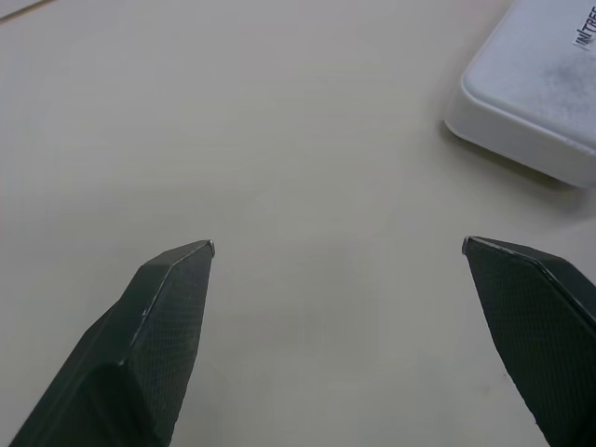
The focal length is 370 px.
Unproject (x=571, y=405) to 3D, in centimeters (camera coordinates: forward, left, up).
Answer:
(6.3, -4.7, -3.1)

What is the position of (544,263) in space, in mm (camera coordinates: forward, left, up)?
(72, -49, -8)

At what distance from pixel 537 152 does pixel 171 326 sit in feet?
0.534

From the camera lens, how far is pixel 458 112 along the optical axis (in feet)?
0.542

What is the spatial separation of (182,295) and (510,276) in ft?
0.232

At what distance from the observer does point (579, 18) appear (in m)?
0.181

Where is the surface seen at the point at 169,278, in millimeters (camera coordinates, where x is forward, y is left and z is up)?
(71, 25, -11)

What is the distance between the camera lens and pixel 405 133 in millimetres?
182

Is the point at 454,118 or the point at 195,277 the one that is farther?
the point at 454,118

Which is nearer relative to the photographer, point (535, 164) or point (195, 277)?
point (195, 277)

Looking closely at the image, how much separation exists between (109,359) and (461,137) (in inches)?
6.71

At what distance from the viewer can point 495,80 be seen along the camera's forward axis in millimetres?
159

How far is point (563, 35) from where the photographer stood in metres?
0.174

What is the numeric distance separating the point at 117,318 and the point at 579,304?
0.078 m

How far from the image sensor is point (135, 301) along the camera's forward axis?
6.5 centimetres

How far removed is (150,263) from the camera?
75 millimetres

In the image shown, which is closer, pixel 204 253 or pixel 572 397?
pixel 572 397

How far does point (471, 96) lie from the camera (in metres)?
0.158

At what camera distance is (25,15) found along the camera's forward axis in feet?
0.726

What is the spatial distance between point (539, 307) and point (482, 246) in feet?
0.083

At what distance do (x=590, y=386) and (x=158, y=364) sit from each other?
0.237 ft

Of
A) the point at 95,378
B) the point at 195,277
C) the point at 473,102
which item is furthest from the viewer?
the point at 473,102

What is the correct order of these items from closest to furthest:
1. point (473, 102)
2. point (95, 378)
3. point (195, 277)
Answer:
point (95, 378) < point (195, 277) < point (473, 102)
